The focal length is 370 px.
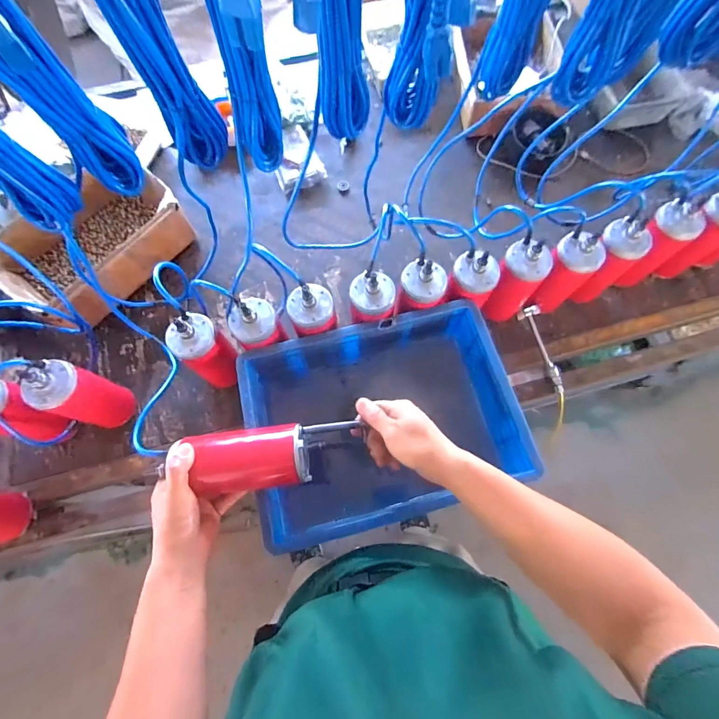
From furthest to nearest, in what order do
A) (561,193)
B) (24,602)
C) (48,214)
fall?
(24,602) > (561,193) > (48,214)

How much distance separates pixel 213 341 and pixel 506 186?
711 mm

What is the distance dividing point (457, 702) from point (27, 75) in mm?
602

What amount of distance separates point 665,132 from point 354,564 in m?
1.174

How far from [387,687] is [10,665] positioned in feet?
5.576

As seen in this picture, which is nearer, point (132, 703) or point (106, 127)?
point (132, 703)

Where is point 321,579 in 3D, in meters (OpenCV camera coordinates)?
(-0.049, 0.286, 0.477)

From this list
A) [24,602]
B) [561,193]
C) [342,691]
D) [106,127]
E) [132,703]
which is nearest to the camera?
[342,691]

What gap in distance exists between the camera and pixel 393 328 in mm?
605

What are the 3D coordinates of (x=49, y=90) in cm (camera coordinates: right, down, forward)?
(-29.2, -25.4, 34.6)

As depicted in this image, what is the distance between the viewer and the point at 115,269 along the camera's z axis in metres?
0.680

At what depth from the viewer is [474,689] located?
0.246 metres

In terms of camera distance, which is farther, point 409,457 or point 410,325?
point 410,325

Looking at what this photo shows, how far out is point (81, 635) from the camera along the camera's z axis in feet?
4.422

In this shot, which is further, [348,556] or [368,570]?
[348,556]

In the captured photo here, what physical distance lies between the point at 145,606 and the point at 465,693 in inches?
12.83

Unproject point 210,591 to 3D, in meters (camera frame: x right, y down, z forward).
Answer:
(-0.485, 0.759, 1.201)

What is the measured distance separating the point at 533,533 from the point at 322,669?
235 mm

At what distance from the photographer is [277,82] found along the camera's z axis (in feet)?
2.811

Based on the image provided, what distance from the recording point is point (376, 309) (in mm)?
575

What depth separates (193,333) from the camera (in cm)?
55.2

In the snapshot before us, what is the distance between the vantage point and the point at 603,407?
4.407 ft

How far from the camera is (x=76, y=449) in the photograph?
66.2 cm
